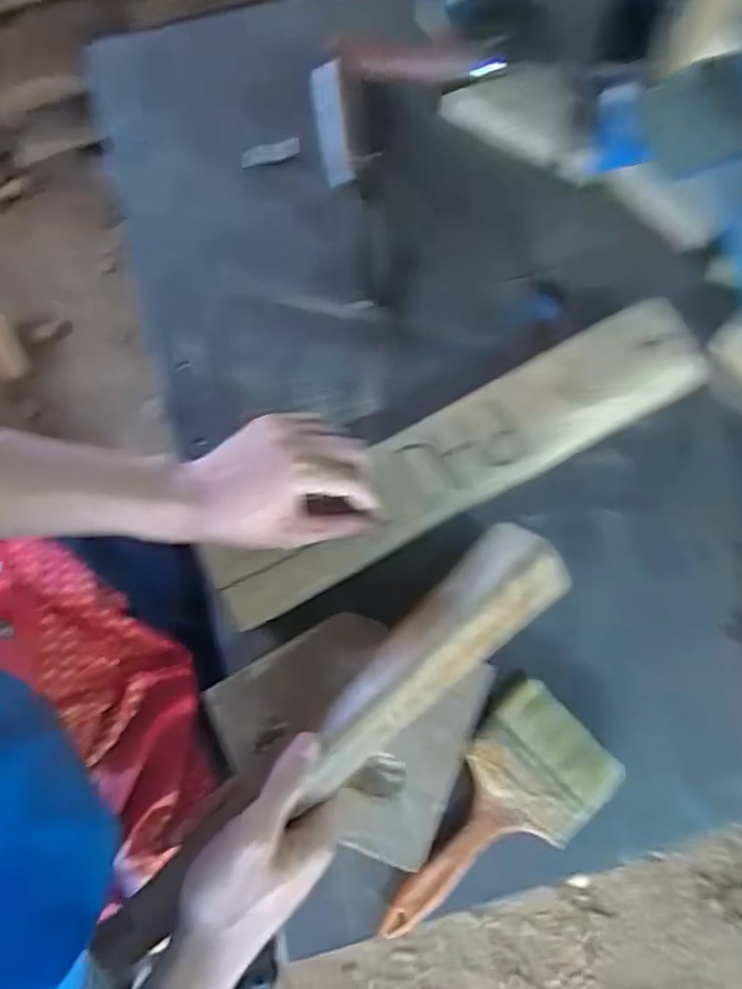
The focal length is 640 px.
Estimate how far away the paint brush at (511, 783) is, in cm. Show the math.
Edge pixels: (379, 935), (586, 728)
Real size across the line of sight ≈ 20.1 cm
Apparent size = sqrt((586 - 379)^2 + (935 - 728)^2) = 293 px
Depth = focal length * real size / apparent size = 640 * 20.1 / 293 = 43.9 cm
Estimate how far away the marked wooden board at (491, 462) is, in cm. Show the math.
Edge pixels: (223, 589), (692, 333)
Real size across the line of sight ≈ 39.9 cm
Apparent size = sqrt((692 - 223)^2 + (589 - 333)^2) = 534 px
Depth = focal length * real size / apparent size = 640 * 39.9 / 534 = 47.8 cm
